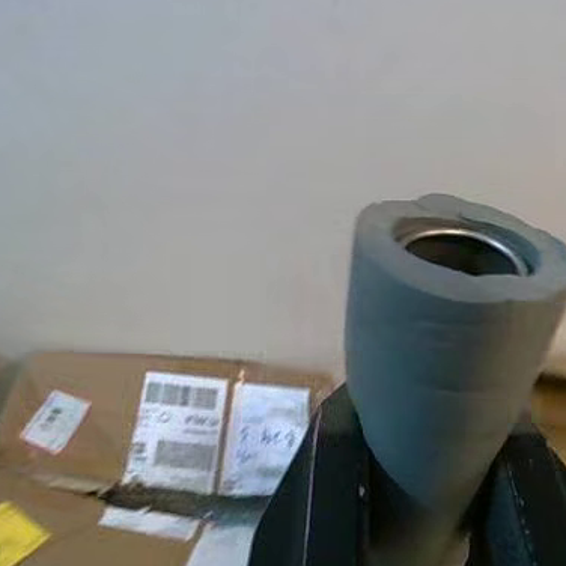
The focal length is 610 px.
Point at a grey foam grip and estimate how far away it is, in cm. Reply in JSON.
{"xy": [461, 288], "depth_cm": 6.0}
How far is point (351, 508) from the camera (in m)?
0.068
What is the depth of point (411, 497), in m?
0.079
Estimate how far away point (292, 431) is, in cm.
66.3
